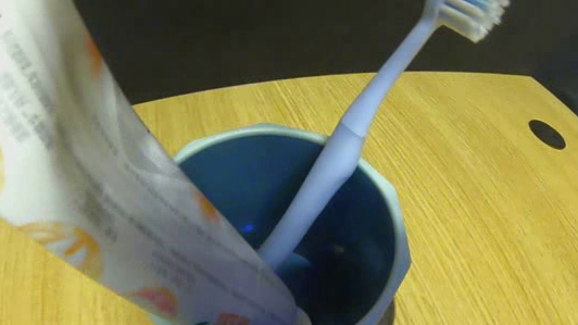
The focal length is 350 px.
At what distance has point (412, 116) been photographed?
386 mm

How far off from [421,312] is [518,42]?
446mm

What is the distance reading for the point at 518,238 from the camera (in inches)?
10.81

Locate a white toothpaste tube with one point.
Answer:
(40, 140)

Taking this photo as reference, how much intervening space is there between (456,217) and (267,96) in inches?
9.56

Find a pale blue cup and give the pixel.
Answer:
[377, 201]

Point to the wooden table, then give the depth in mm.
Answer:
(540, 284), 240 mm

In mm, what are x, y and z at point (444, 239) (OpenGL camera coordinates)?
(135, -68, -269)

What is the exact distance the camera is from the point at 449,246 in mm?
265

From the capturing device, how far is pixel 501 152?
0.360 m

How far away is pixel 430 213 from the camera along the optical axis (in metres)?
0.288

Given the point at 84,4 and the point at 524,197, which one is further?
the point at 524,197

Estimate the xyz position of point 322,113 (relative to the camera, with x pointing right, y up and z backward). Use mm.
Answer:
(36, 61, -374)

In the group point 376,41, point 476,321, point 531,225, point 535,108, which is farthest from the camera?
point 535,108

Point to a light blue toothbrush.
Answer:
(371,99)

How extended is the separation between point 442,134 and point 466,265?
178 millimetres

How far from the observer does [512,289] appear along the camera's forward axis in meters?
0.236

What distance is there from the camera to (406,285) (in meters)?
0.238

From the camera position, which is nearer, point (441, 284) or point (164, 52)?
point (441, 284)

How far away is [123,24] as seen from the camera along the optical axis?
257 mm
